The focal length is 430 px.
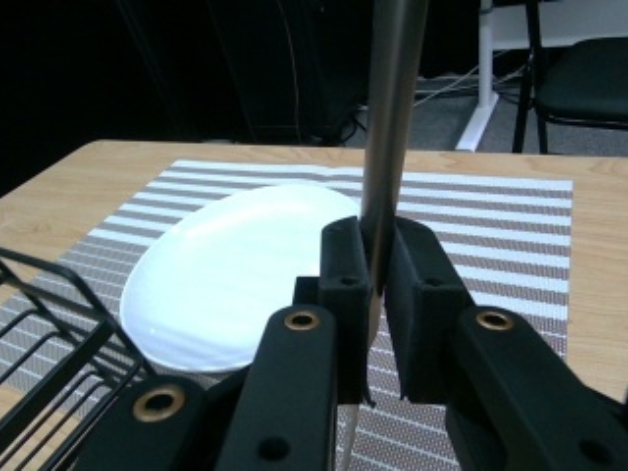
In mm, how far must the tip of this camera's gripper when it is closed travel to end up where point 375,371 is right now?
159

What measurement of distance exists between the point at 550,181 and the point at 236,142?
1.449 metres

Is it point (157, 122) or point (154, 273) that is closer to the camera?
point (154, 273)

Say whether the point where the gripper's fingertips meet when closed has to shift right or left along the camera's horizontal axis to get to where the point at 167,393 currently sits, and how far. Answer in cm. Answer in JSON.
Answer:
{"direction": "left", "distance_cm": 3.3}

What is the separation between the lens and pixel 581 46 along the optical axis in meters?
0.954

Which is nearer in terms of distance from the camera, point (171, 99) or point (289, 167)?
point (289, 167)

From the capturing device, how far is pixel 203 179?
497 mm

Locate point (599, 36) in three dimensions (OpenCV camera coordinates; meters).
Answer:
(0.965, -0.674, 1.391)

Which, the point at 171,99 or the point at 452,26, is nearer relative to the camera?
the point at 171,99

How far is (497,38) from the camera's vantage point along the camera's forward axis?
5.051ft

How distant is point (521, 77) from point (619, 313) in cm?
195.0

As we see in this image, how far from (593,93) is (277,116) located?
103.3cm

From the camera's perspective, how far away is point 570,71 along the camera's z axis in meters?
0.871

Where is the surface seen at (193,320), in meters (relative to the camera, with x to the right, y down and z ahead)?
(-0.087, 0.062, 0.313)

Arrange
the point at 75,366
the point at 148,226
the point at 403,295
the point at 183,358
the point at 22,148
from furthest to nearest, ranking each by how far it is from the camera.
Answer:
the point at 22,148 > the point at 148,226 > the point at 183,358 > the point at 75,366 > the point at 403,295

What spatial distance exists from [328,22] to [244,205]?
1367 millimetres

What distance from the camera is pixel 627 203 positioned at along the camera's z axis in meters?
0.310

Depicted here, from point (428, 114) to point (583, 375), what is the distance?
5.668 ft

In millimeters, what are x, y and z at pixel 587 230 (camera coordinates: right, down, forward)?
(197, -4, 297)

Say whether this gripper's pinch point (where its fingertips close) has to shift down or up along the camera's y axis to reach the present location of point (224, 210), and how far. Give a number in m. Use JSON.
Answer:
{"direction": "up", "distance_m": 0.029}

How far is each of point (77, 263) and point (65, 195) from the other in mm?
174

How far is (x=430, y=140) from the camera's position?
1641 mm

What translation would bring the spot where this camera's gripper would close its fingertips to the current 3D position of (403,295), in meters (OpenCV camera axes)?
(0.004, 0.005, -0.028)

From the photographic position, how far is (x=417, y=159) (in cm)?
42.5

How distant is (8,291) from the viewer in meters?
0.408

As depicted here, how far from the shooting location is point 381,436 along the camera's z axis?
222 millimetres

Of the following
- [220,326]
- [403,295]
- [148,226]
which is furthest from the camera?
[148,226]
